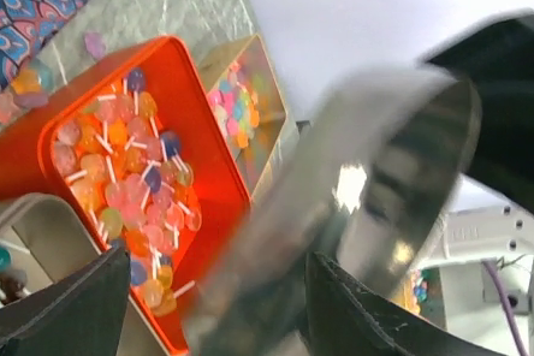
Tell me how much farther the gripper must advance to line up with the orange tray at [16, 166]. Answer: 3.7 inches
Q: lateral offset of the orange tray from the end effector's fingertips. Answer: 4.5 inches left
